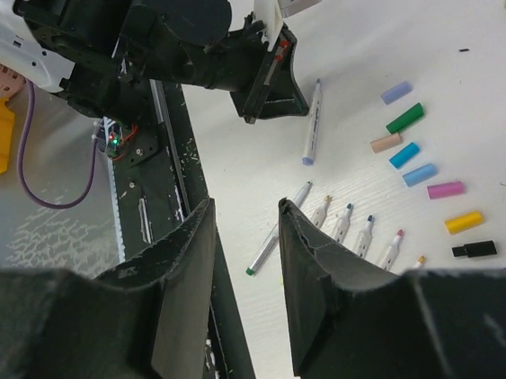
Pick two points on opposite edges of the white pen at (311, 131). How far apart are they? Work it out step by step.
True size ≈ 11.0 cm
Opposite edges: (307, 165), (319, 81)
Apparent size = √((319 - 307)² + (165 - 81)²) = 85 px
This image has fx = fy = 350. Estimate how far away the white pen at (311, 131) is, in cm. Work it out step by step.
Depth = focal length × true size / apparent size = 350 × 11.0 / 85 = 45.3 cm
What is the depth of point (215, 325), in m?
0.426
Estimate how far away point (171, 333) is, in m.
0.064
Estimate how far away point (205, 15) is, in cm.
25.1
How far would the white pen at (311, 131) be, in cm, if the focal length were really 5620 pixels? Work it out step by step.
Depth = focal length × true size / apparent size = 5620 × 11.0 / 85 = 727.3 cm
